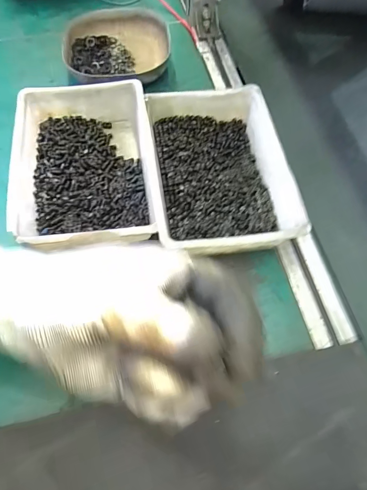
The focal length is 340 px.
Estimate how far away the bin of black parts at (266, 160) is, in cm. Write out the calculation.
Edges: (227, 89), (227, 253)
Actual size ≈ 17.8 cm
Size in the image = 253 − 89 = 164 px
Depth = focal length × actual size / size in the image = 340 × 17.8 / 164 = 36.9 cm
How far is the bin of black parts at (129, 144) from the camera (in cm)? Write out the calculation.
Edges: (82, 85), (81, 245)
Actual size ≈ 17.3 cm
Size in the image = √((82 − 81)² + (245 − 85)²) = 160 px
Depth = focal length × actual size / size in the image = 340 × 17.3 / 160 = 36.8 cm
